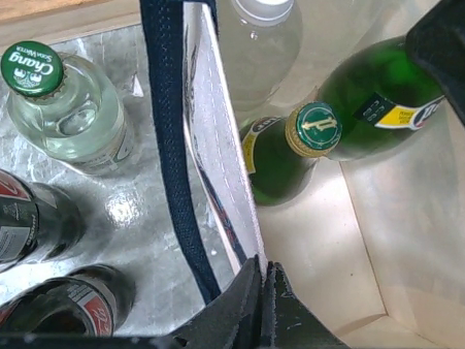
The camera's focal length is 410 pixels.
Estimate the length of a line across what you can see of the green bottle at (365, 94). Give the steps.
Actual size ≈ 6.3 cm
Edges: (343, 62), (398, 144)
Size in pixels = √((398 − 343)² + (144 − 62)²) = 99 px
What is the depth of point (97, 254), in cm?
35.2
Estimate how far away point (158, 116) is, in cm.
19.6
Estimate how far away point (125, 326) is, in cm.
35.7
